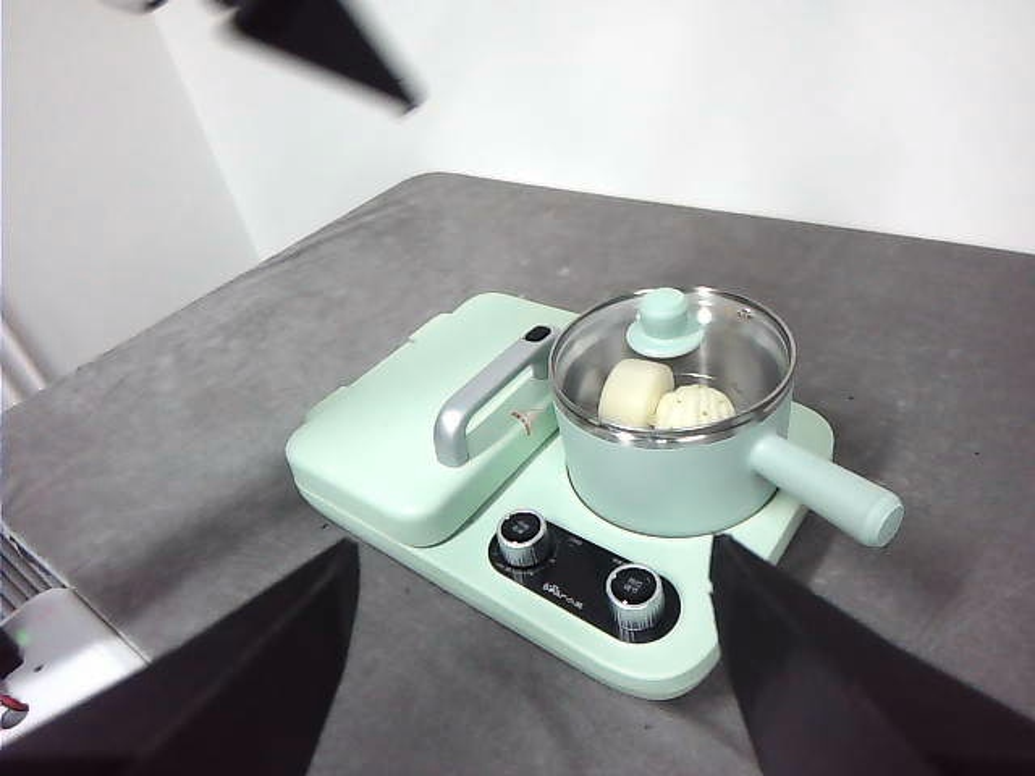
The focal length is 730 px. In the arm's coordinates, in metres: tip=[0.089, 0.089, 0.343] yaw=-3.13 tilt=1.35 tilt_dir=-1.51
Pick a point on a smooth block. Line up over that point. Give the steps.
Smooth block: pixel (634, 393)
Where the gripper would land: below the picture
Offset right in the picture ≈ 0.032 m
Offset up in the picture ≈ 0.315 m
Picture right, in the arm's axes = (cos(yaw), sin(yaw)) = (cos(-3.13), sin(-3.13)) = (-1.000, -0.012)
Picture up, in the arm's axes = (-sin(yaw), cos(yaw)) = (0.012, -1.000)
Move = offset right × picture right + offset up × picture up = 0.032 × (-1.000, -0.012) + 0.315 × (0.012, -1.000) = (-0.028, -0.315) m
Goal = tip + move = (0.089, 0.089) + (-0.028, -0.315) = (0.061, -0.226) m
Distance to move = √((-0.028)² + (-0.315)²) = 0.316 m
Lined up before moving (within 0.02 m)? 0.316 ≥ 0.02, so no
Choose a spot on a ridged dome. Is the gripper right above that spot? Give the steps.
Ridged dome: pixel (696, 409)
Where the gripper would land: below the picture
Offset right in the picture ≈ 0.067 m
Offset up in the picture ≈ 0.290 m
Picture right, in the arm's axes = (cos(yaw), sin(yaw)) = (cos(-3.13), sin(-3.13)) = (-1.000, -0.012)
Picture up, in the arm's axes = (-sin(yaw), cos(yaw)) = (0.012, -1.000)
Move = offset right × picture right + offset up × picture up = 0.067 × (-1.000, -0.012) + 0.290 × (0.012, -1.000) = (-0.064, -0.291) m
Goal = tip + move = (0.089, 0.089) + (-0.064, -0.291) = (0.025, -0.202) m
Distance to move = √((-0.064)² + (-0.291)²) = 0.298 m
Lined up (within 0.02 m)? 0.298 ≥ 0.02, so no
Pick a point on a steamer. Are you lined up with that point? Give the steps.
Steamer: pixel (671, 445)
Where the gripper would land: below the picture
Offset right in the picture ≈ 0.046 m
Offset up in the picture ≈ 0.243 m
Picture right, in the arm's axes = (cos(yaw), sin(yaw)) = (cos(-3.13), sin(-3.13)) = (-1.000, -0.012)
Picture up, in the arm's axes = (-sin(yaw), cos(yaw)) = (0.012, -1.000)
Move = offset right × picture right + offset up × picture up = 0.046 × (-1.000, -0.012) + 0.243 × (0.012, -1.000) = (-0.043, -0.244) m
Goal = tip + move = (0.089, 0.089) + (-0.043, -0.244) = (0.046, -0.155) m
Distance to move = √((-0.043)² + (-0.244)²) = 0.248 m
Lined up (within 0.02 m)? 0.248 ≥ 0.02, so no
